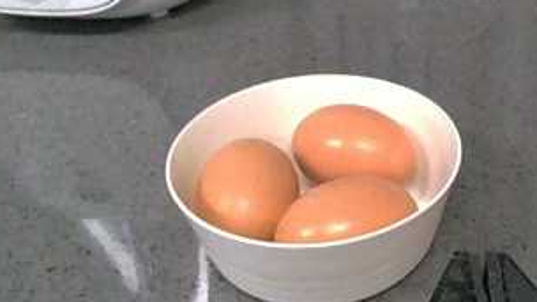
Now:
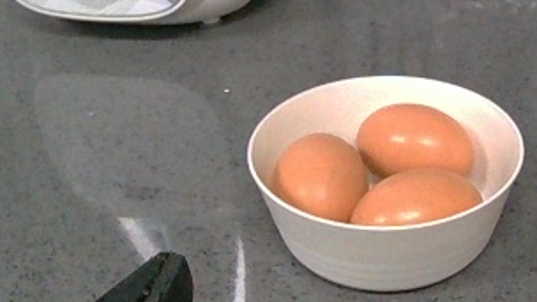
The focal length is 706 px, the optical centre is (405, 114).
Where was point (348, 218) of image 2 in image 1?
[271, 233]
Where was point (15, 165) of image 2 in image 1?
out of view
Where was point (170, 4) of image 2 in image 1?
out of view
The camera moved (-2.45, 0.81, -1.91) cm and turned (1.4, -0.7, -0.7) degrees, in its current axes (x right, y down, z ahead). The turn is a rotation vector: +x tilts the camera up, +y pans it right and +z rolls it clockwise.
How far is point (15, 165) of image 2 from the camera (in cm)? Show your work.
In image 1: out of view, so can't triangulate
Estimated depth ≈ 36.9 cm
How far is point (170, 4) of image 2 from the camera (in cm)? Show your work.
In image 1: out of view, so can't triangulate
Estimated depth ≈ 47.1 cm
